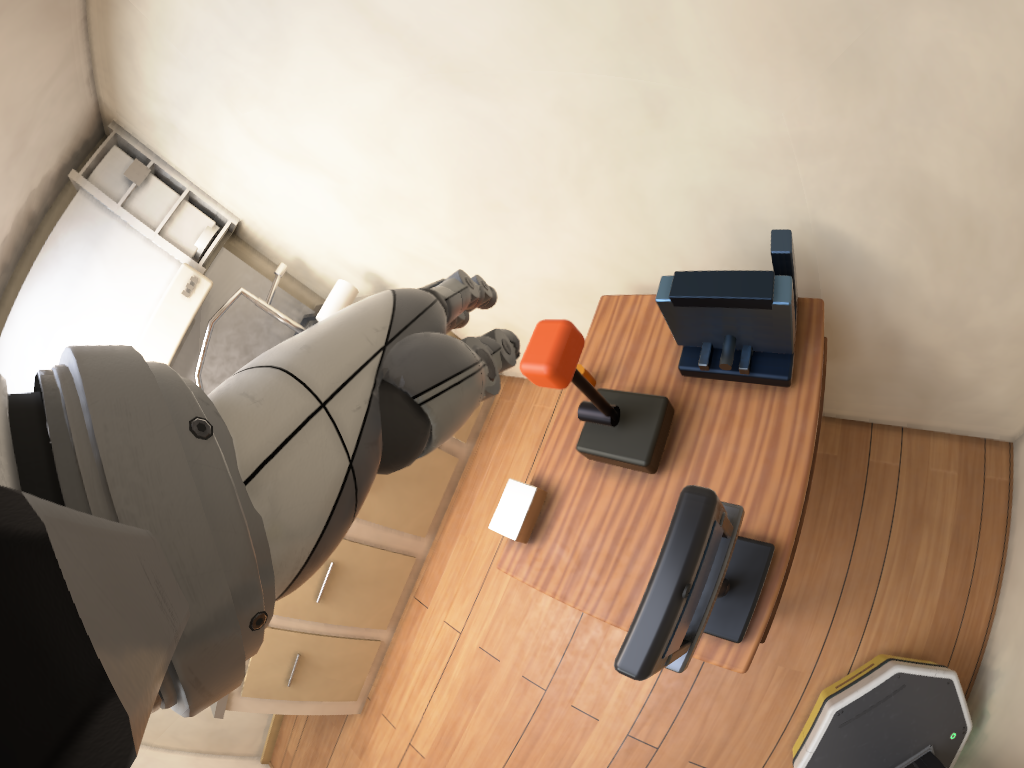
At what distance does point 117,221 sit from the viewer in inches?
43.66

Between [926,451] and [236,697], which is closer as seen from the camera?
[926,451]

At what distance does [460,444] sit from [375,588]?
0.883m

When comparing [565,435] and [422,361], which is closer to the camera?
[422,361]

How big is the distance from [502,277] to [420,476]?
1092 mm

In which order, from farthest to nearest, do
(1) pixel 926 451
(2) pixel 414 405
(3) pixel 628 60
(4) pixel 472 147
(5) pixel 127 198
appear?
(5) pixel 127 198, (1) pixel 926 451, (4) pixel 472 147, (3) pixel 628 60, (2) pixel 414 405

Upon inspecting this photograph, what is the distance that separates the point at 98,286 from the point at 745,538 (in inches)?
97.11

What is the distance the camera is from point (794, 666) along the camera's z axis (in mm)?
834

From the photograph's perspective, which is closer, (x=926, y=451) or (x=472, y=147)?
(x=472, y=147)

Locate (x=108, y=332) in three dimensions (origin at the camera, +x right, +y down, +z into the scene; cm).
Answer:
(-188.3, -24.0, 117.0)

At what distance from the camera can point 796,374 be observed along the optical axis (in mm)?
612

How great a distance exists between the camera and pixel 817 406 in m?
0.565

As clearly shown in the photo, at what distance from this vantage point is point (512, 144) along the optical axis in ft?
2.430

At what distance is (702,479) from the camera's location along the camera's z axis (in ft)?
2.115

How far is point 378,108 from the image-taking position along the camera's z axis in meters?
0.738

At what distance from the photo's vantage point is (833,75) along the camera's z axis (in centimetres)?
31.3

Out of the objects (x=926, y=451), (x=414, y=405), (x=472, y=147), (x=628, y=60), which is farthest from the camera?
(x=926, y=451)

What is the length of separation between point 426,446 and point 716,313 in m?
0.641

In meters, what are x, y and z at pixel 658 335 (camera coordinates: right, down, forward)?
(0.325, -0.108, 0.843)

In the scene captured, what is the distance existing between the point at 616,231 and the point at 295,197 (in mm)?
1171

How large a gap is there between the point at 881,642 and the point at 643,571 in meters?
1.067

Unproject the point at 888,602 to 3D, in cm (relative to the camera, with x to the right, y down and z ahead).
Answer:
(121.2, 70.4, 73.2)

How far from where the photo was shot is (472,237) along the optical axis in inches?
44.54
